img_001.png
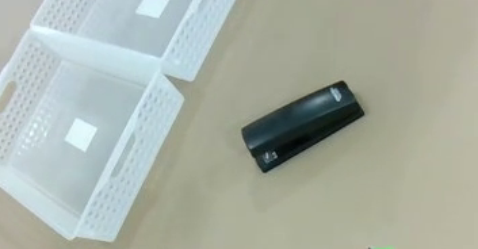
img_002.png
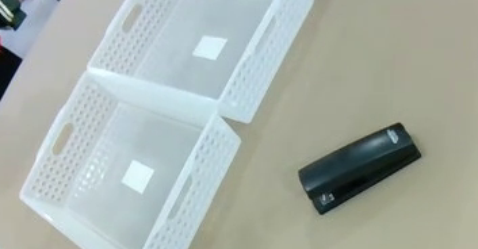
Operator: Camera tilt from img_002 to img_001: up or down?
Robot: down
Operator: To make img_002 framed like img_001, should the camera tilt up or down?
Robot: down
